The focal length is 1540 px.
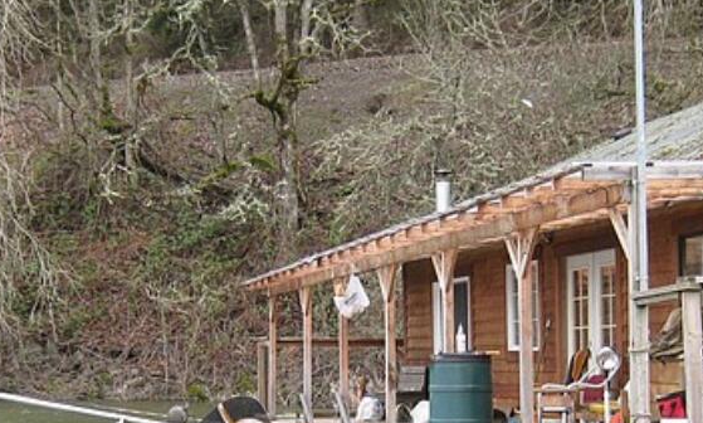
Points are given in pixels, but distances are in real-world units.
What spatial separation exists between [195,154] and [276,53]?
3.17m

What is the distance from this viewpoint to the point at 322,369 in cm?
3142

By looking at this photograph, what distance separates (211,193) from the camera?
1395 inches

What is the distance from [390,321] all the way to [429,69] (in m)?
14.6

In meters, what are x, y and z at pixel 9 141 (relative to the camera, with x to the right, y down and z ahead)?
(-6.70, -1.37, 30.03)

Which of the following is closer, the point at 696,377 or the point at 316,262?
the point at 696,377

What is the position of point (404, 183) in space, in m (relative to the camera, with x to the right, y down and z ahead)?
(1.07, -0.57, 31.18)

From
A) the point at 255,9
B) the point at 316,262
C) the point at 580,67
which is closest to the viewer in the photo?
the point at 316,262

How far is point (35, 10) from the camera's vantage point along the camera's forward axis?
34595mm

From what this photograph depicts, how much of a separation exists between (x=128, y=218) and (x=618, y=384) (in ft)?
66.9

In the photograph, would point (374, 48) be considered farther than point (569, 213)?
Yes

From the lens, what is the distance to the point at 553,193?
12404mm

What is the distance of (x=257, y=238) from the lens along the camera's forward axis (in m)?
34.5

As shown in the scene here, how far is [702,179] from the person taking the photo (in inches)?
471

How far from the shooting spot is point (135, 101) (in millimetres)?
34308

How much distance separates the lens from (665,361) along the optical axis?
13.7 meters

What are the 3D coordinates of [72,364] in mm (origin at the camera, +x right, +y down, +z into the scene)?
(-5793, 3170, 31755)

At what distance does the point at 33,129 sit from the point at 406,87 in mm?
8363

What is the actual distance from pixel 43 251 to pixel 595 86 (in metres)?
10.8

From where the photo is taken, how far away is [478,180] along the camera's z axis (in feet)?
96.2

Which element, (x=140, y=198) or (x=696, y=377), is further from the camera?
(x=140, y=198)

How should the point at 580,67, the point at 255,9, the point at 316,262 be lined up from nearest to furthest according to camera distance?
1. the point at 316,262
2. the point at 580,67
3. the point at 255,9

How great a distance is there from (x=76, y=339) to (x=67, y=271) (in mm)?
2381
